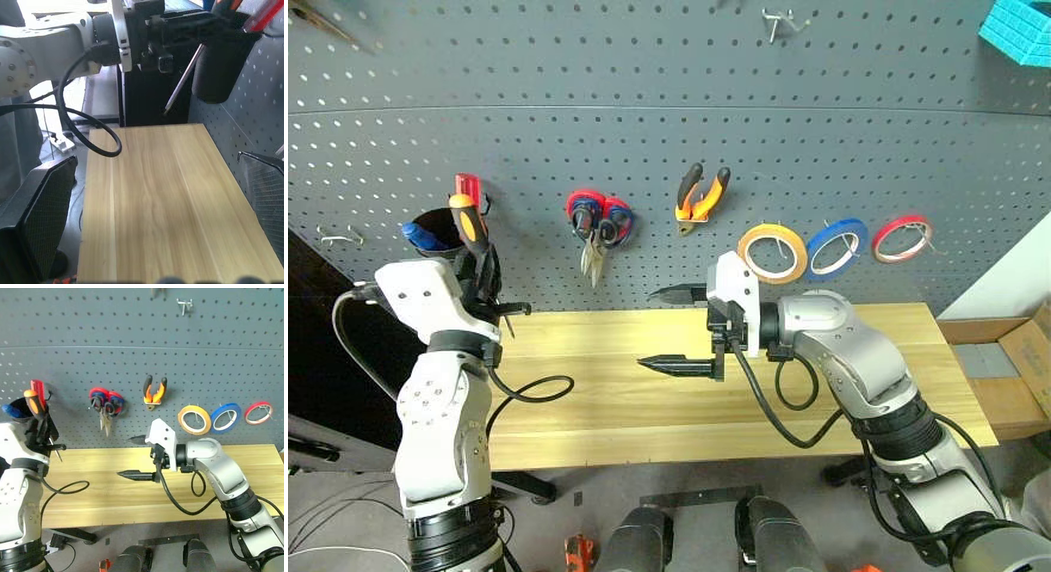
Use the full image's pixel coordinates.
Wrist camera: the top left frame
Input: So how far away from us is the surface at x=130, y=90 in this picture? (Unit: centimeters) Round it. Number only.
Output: 79
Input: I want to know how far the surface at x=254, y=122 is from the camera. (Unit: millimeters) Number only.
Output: 378
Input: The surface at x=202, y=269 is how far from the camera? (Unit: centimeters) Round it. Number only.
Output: 32
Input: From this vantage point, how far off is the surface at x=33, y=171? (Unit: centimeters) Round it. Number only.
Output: 8
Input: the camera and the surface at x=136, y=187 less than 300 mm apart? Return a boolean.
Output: false
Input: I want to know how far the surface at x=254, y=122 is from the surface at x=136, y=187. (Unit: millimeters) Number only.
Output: 228
